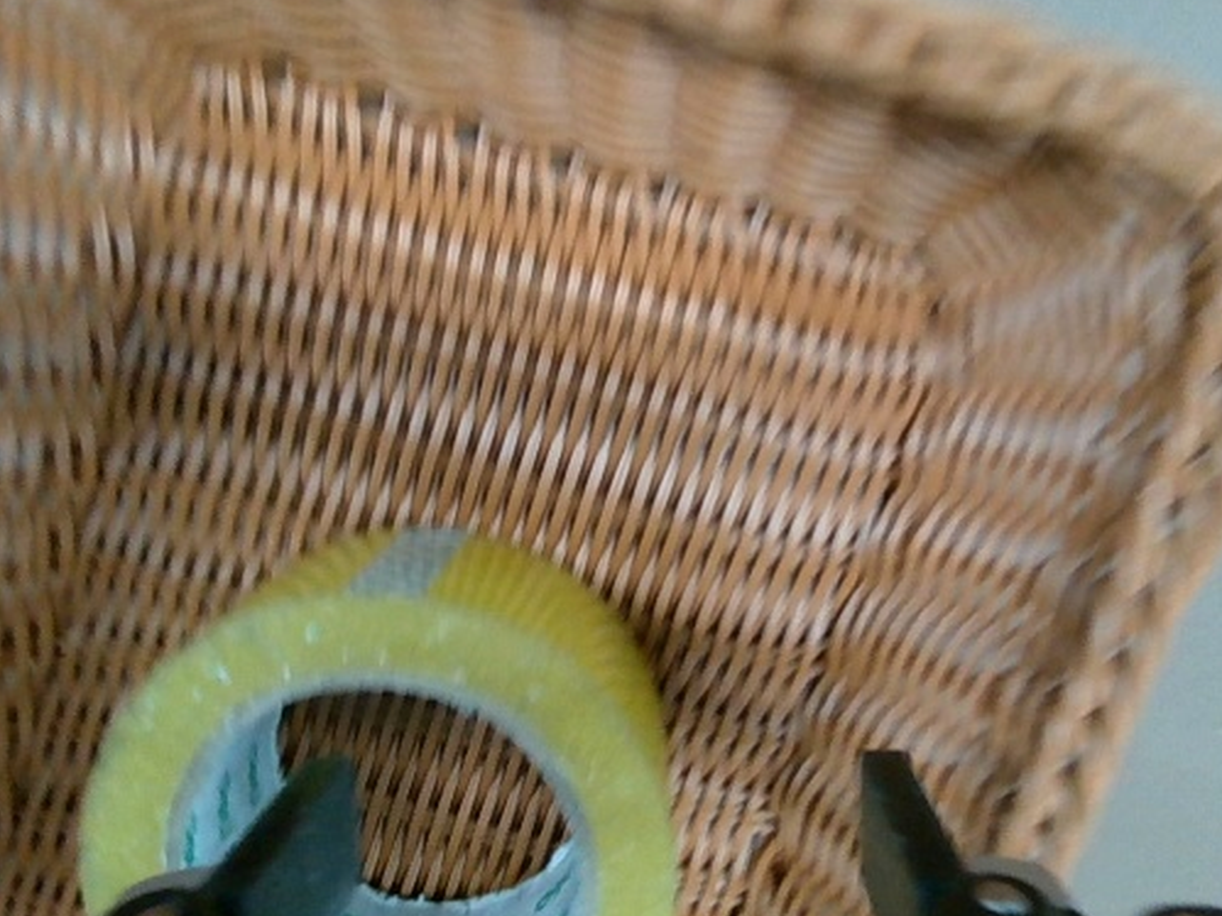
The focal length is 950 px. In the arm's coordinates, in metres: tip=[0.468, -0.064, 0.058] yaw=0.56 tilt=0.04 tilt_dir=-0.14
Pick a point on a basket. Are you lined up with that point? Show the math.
Basket: at (618, 405)
Where the gripper would land: (607, 769)
Offset right in the picture ≈ 0.002 m
Offset up in the picture ≈ 0.059 m
Picture right, in the arm's axes = (cos(yaw), sin(yaw)) = (cos(0.56), sin(0.56)) = (0.847, 0.531)
Picture up, in the arm's axes = (-sin(yaw), cos(yaw)) = (-0.531, 0.847)
Move = offset right × picture right + offset up × picture up = 0.002 × (0.847, 0.531) + 0.059 × (-0.531, 0.847) = (-0.030, 0.051) m
New position = tip + move = (0.468, -0.064) + (-0.030, 0.051) = (0.438, -0.013) m
Length of the move = √((-0.030)² + 0.051²) = 0.059 m
Lined up (within 0.02 m)? 0.059 ≥ 0.02, so no
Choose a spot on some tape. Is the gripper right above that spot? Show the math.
Tape: at (598, 699)
Where the gripper would land: (607, 769)
Offset right in the picture ≈ -0.001 m
Offset up in the picture ≈ 0.013 m
Picture right, in the arm's axes = (cos(yaw), sin(yaw)) = (cos(0.56), sin(0.56)) = (0.847, 0.531)
Picture up, in the arm's axes = (-sin(yaw), cos(yaw)) = (-0.531, 0.847)
Move = offset right × picture right + offset up × picture up = -0.001 × (0.847, 0.531) + 0.013 × (-0.531, 0.847) = (-0.008, 0.010) m
New position = tip + move = (0.468, -0.064) + (-0.008, 0.010) = (0.460, -0.054) m
Length of the move = √((-0.008)² + 0.010²) = 0.013 m
Lined up (within 0.02 m)? 0.013 < 0.02, so yes
